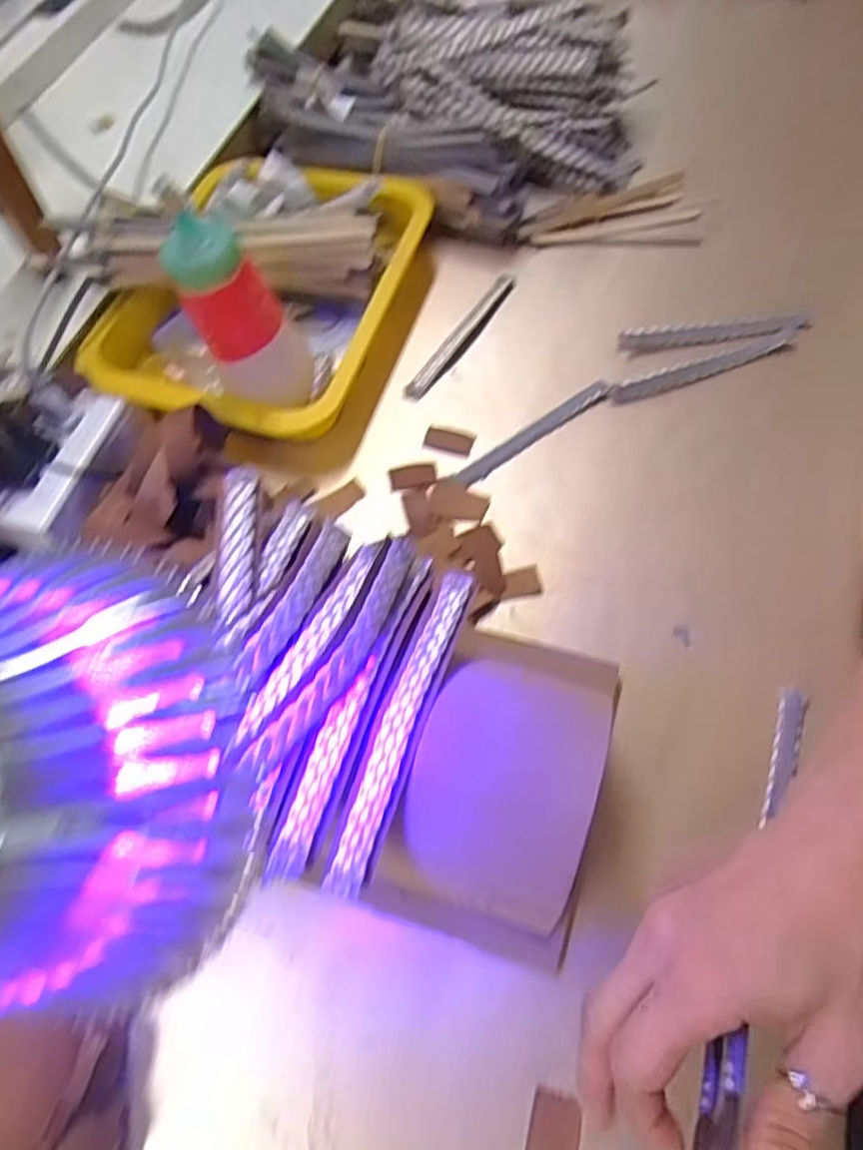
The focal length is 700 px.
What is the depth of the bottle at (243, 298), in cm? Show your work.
Edge pixels: (182, 209), (289, 406)
Actual size ~ 13.8 cm
Size in pixels = sqrt((289 - 182)**2 + (406 - 209)**2) = 224 px
Depth = focal length * actual size / size in pixels = 700 * 13.8 / 224 = 43.1 cm
